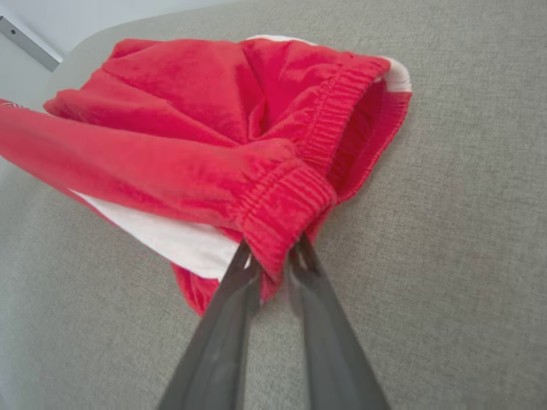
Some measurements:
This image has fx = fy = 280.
Quick one: depth of the spot at pixel (435, 110) (centimetres)? Reply in plain English.

It's 14.4 cm away.

Given the spot at pixel (517, 19) and the spot at pixel (85, 228), return the one closer to the camera. Reply in plain English.

The nearer one is the spot at pixel (517, 19).

Need to know the nearer one: the spot at pixel (24, 357) or the spot at pixel (404, 122). Reply in plain English.

I'd say the spot at pixel (404, 122).

